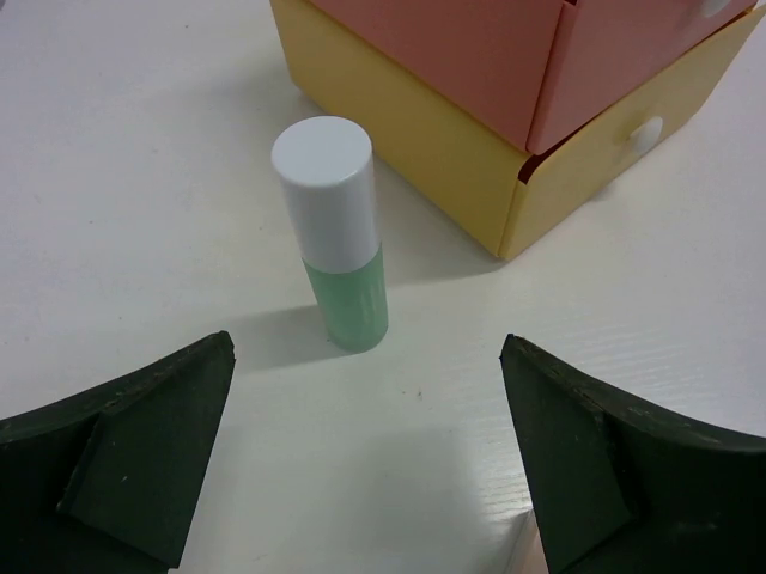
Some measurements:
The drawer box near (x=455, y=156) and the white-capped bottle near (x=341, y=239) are 97 mm apart.
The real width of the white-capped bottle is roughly 27 mm.
